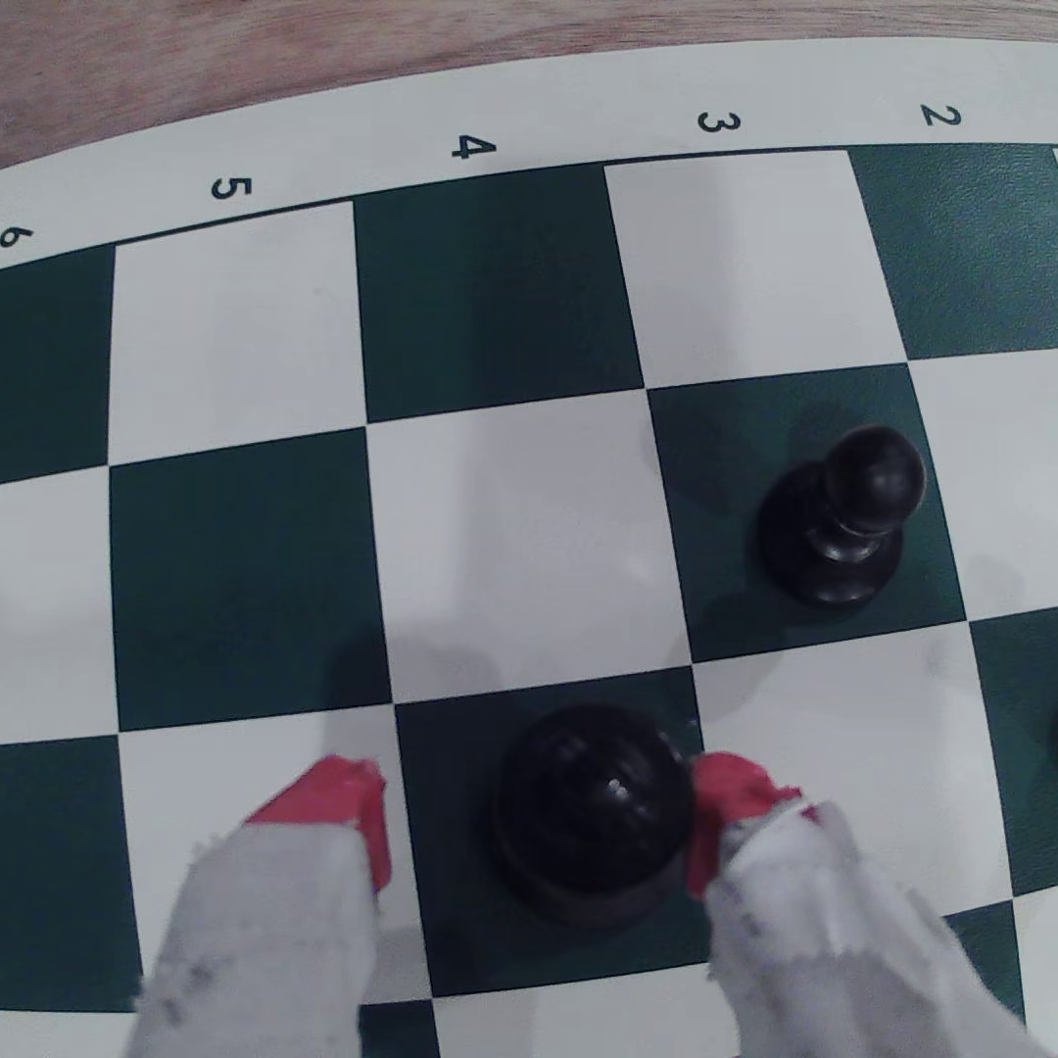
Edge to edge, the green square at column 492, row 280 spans 3.6 cm.
